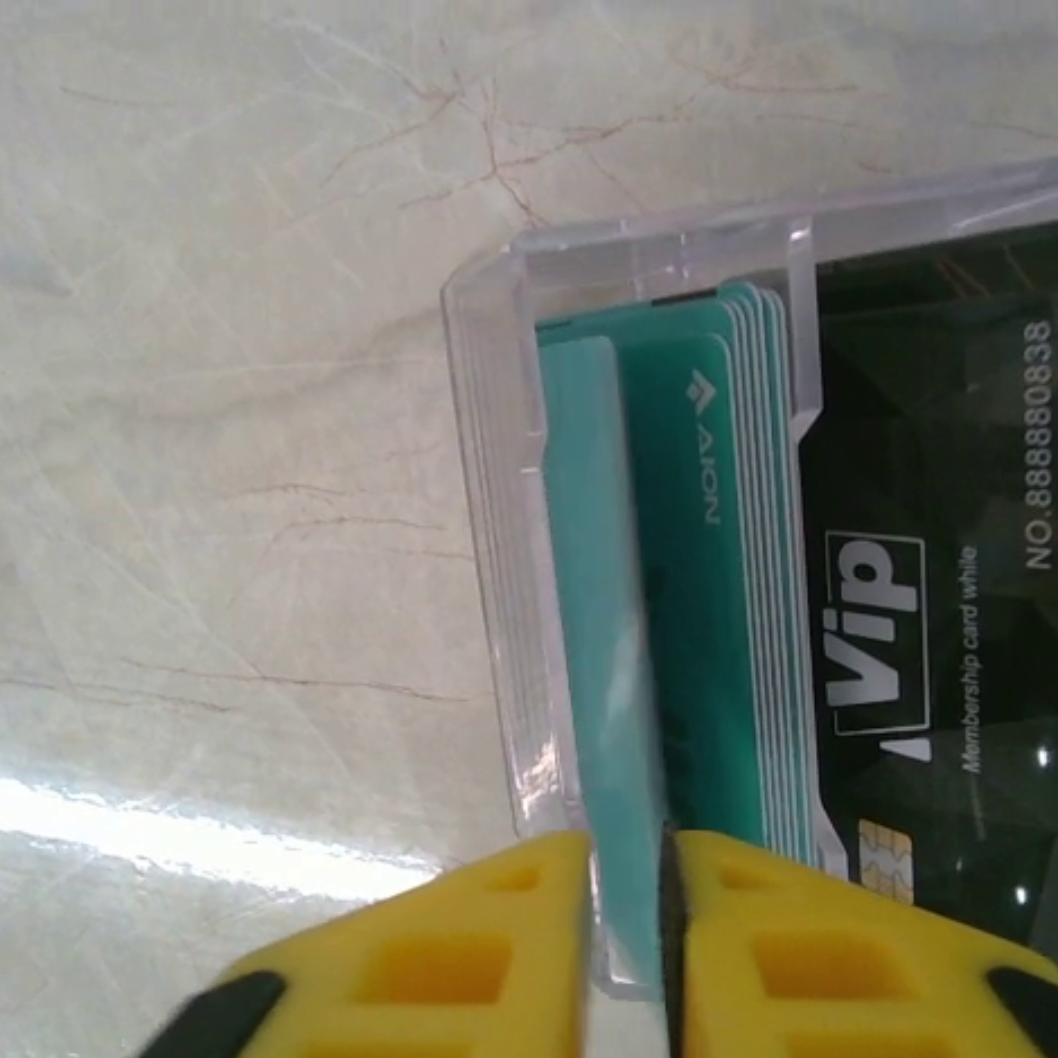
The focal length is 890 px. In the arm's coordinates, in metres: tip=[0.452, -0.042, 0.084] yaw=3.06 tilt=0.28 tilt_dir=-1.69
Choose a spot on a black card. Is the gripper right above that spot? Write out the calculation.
Black card: pixel (966, 655)
Where the gripper would land: (628, 790)
Gap right in the image: about 0.040 m
Gap up in the image: about 0.019 m
Image right, in the arm's axes = (cos(yaw), sin(yaw)) = (cos(3.06), sin(3.06)) = (-0.997, 0.082)
Image up, in the arm's axes = (-sin(yaw), cos(yaw)) = (-0.082, -0.997)
Move = gap right * image right + gap up * image up = 0.040 * (-0.997, 0.082) + 0.019 * (-0.082, -0.997) = (-0.041, -0.016) m
Goal = tip + move = (0.452, -0.042) + (-0.041, -0.016) = (0.411, -0.058) m
Length of the move = sqrt((-0.041)^2 + (-0.016)^2) = 0.044 m
Lined up (within 0.02 m)? 0.044 >= 0.02, so no
